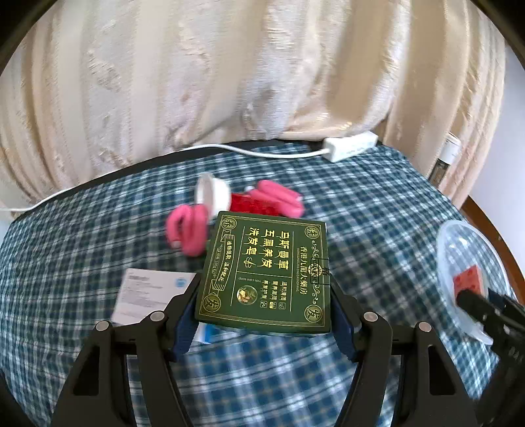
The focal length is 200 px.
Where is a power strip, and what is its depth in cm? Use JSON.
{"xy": [349, 146], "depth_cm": 37.9}
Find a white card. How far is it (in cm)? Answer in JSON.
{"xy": [147, 292], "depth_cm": 16.1}
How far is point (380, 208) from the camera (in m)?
0.290
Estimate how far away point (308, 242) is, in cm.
10.9
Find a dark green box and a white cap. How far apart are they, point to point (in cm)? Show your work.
Dark green box: at (265, 269), depth ≈ 9.9 cm
White cap: at (211, 192), depth ≈ 23.1 cm
Gap across the image ≈ 8.5 cm
Depth gap = 23.1 − 9.9 = 13.2 cm
Total distance = √(gap across the image² + depth gap²) = √(8.5² + 13.2²) = 15.7 cm
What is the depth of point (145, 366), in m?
0.045
